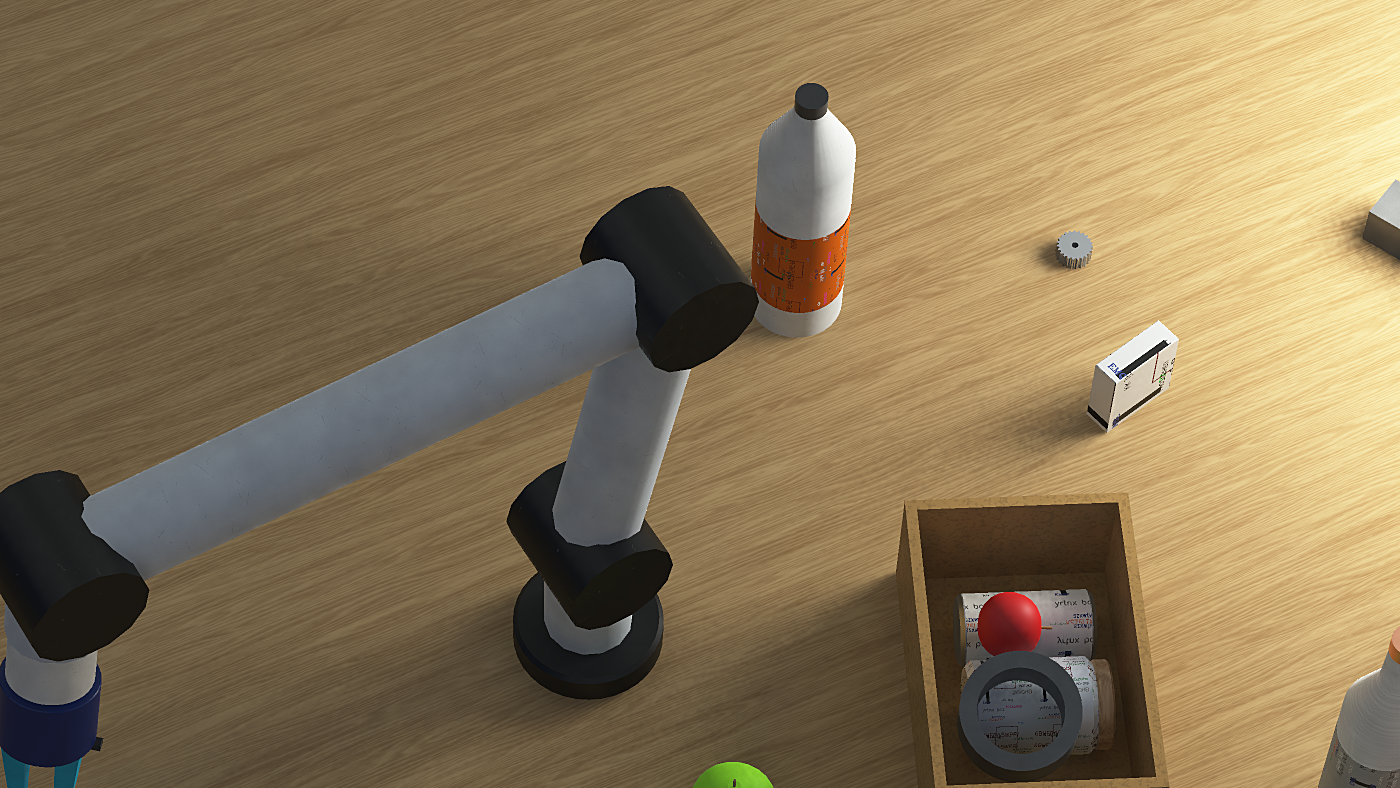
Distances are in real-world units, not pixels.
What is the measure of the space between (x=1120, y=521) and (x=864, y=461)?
0.28m

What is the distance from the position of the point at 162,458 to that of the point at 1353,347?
3.688 feet

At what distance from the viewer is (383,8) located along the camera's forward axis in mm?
4325

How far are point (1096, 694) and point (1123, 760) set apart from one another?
0.09 meters

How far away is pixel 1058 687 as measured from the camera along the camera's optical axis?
3.75 meters

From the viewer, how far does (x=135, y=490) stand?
11.256ft

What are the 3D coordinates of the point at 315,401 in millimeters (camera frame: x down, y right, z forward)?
(6, -305, 3460)

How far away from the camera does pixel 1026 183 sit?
13.859 ft

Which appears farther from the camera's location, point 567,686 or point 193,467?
point 567,686

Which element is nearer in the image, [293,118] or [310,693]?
[310,693]

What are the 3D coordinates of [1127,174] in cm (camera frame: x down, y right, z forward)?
(-21.3, 41.5, 423.4)

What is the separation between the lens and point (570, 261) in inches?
163.61

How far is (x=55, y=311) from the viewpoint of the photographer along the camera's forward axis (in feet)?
13.47

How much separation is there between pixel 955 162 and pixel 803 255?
294 millimetres

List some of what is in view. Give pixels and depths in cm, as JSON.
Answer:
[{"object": "box", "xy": [1132, 376], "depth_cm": 400.9}, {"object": "gear", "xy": [1074, 250], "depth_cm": 416.0}]

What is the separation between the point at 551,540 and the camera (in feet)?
12.30

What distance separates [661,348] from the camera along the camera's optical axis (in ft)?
11.46
